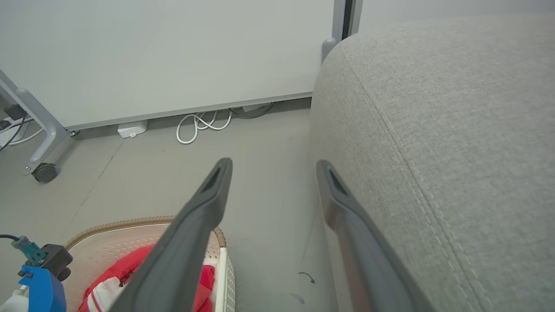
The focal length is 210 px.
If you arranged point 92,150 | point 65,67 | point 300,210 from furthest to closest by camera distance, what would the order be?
point 92,150, point 65,67, point 300,210

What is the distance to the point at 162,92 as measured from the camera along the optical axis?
2.176 feet

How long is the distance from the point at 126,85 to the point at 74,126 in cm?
30.0

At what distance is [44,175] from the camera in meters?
0.644

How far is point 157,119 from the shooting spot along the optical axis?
0.833 meters

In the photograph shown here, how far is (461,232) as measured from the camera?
0.115 m

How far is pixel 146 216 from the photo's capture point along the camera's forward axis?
540 millimetres

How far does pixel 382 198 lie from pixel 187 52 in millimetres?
622

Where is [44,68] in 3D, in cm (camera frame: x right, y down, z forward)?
(-67.2, -25.2, 57.4)

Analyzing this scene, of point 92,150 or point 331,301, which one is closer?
point 331,301

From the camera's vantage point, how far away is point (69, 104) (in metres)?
0.665

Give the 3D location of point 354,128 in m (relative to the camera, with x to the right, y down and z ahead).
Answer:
(0.082, -0.027, 0.218)

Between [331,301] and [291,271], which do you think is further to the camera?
[291,271]

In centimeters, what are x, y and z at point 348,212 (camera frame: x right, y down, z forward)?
(2.5, 2.0, 7.2)

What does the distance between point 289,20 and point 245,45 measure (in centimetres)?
13.6

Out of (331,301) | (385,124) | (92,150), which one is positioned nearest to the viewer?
(385,124)

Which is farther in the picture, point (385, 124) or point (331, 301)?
point (331, 301)

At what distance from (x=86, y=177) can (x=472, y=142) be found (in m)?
0.906

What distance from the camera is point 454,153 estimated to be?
0.464 feet

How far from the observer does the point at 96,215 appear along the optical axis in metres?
0.555

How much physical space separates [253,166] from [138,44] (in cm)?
45.4

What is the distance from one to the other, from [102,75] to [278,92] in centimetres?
52.8

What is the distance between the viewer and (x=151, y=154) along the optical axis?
698mm
